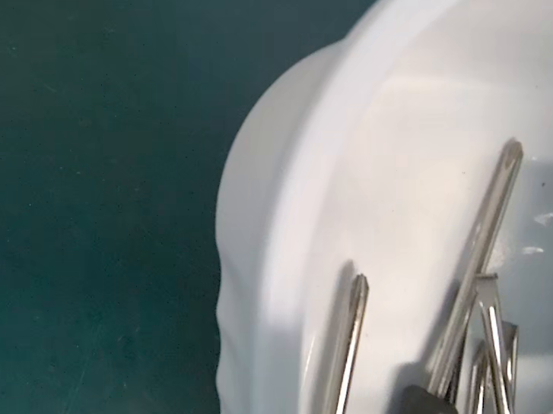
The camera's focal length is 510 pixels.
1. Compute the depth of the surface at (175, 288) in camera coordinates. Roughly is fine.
About 18 cm from the camera.
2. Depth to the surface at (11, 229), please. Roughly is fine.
Maybe 17 cm.
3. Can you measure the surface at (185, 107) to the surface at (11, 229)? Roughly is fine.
Roughly 7 cm.
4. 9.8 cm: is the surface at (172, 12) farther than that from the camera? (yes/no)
Yes
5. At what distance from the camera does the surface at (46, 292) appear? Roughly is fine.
Its depth is about 17 cm.
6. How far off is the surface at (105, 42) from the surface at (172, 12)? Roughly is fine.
Straight line: 3 cm.
